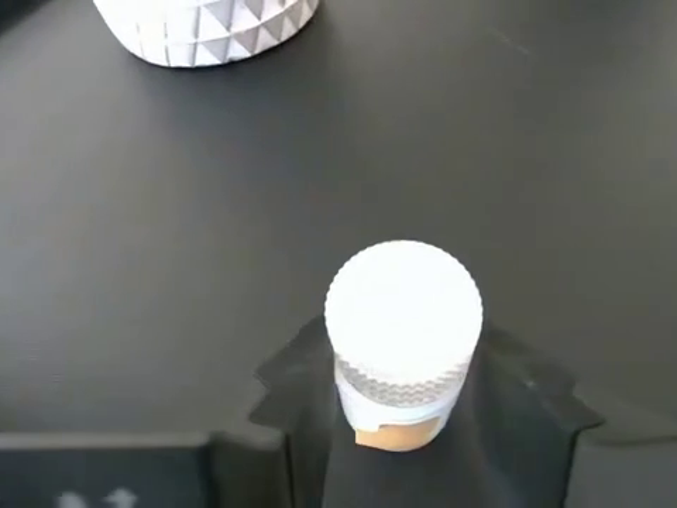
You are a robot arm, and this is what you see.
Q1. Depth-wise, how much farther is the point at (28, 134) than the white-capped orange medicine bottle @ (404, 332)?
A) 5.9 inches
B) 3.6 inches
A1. A

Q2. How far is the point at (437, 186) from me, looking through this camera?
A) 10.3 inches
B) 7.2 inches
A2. B

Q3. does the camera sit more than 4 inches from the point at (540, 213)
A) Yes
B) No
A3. A

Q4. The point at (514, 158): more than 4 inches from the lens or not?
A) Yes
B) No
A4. A

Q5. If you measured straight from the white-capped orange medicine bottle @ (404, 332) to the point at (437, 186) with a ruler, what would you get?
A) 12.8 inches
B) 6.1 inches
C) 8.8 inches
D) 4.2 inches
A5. D

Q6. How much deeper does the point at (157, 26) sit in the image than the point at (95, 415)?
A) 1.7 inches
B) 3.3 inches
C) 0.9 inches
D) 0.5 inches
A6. B

